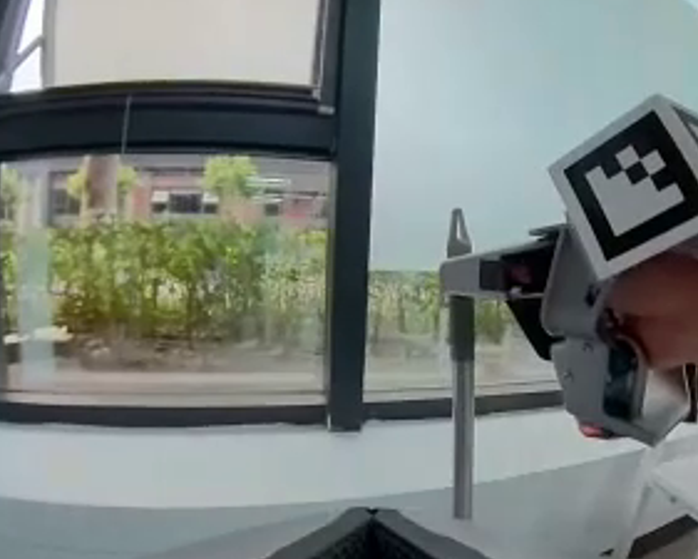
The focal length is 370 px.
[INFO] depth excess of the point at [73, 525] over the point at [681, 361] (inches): 12
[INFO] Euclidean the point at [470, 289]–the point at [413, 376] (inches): 31
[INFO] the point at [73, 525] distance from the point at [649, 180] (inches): 31
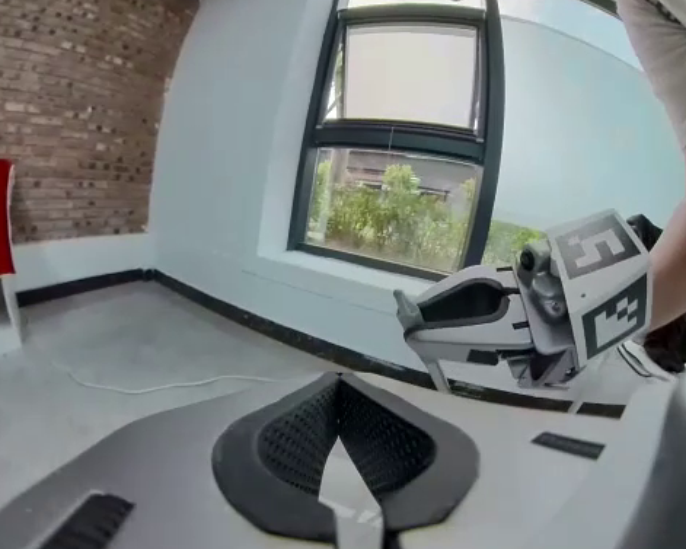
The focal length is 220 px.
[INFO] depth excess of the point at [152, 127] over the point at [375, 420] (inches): 39
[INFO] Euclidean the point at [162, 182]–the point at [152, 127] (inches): 18
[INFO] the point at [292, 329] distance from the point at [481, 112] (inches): 54
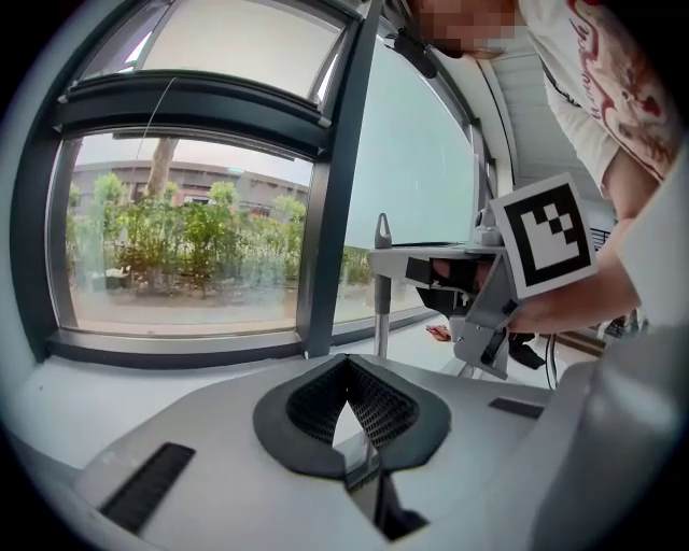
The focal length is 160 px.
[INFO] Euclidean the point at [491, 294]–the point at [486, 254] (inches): 1
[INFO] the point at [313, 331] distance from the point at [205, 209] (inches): 18
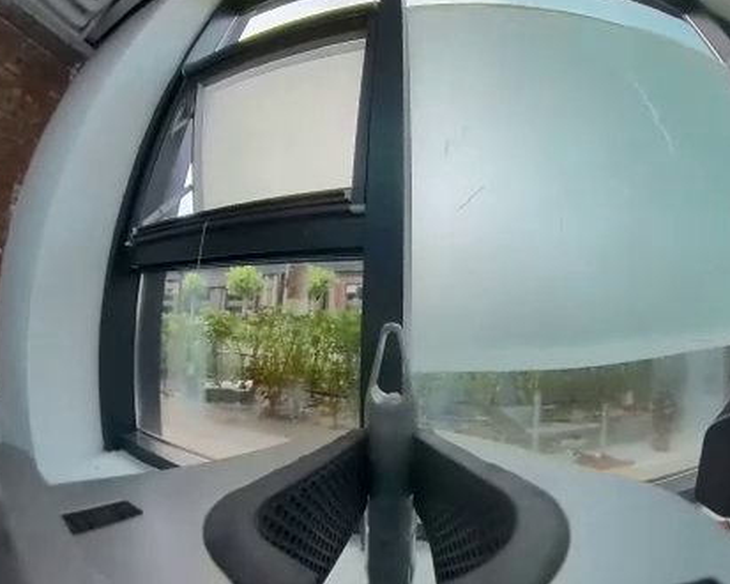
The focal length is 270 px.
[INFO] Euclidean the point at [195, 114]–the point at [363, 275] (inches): 44
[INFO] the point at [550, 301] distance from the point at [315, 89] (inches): 38
